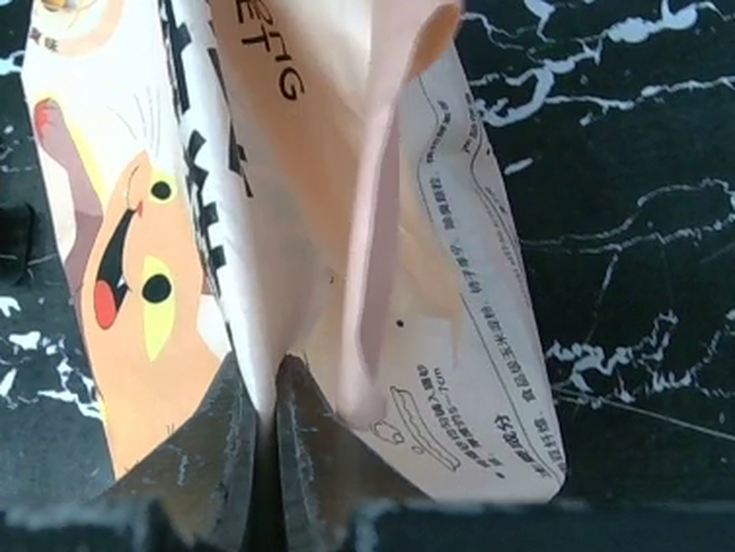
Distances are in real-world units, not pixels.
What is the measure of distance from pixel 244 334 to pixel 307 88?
0.059m

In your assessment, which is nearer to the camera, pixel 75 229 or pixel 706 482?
pixel 75 229

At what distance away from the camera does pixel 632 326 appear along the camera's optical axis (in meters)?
0.266

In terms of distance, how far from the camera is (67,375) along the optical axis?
0.300 m

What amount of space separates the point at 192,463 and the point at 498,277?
0.323ft

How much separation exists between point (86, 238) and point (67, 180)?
1.7 cm

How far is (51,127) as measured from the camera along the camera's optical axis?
20.0cm

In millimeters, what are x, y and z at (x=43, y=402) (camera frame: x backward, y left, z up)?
(-300, 133, -52)

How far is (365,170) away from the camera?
15.3 cm

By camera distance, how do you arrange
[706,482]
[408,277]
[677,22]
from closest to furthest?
[408,277] → [706,482] → [677,22]

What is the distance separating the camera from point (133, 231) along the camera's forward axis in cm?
18.9

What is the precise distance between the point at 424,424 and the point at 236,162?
73 millimetres

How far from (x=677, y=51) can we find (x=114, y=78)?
19.4 cm

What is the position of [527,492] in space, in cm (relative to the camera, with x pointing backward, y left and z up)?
(-16.9, -3.4, -4.7)

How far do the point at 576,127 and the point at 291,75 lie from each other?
0.507 feet

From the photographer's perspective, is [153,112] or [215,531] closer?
[215,531]

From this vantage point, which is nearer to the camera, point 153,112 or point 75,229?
point 153,112

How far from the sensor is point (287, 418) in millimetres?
108

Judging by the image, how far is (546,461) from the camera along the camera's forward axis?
177 mm

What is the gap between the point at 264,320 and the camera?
0.385 ft

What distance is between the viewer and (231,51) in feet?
0.487

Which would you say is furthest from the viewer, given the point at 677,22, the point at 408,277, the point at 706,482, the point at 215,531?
the point at 677,22

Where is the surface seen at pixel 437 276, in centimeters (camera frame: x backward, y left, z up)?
(-16.6, -1.4, 0.0)
